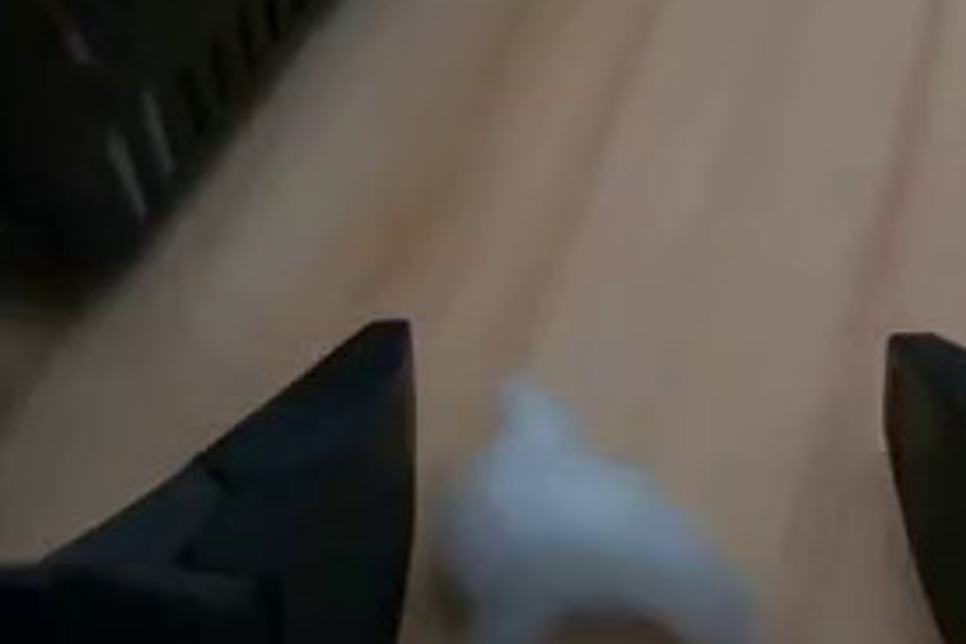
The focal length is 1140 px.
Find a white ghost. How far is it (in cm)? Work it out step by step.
Location: (572, 547)
Endpoints: (445, 528), (707, 545)
Size in the image = sqrt((707 - 445)^2 + (545 - 528)^2) = 263 px
Actual size ≈ 2.6 cm
Depth = focal length * actual size / size in the image = 1140 * 2.6 / 263 = 11.3 cm
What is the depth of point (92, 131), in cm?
12.2
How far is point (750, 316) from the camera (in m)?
0.129
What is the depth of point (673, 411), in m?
0.121
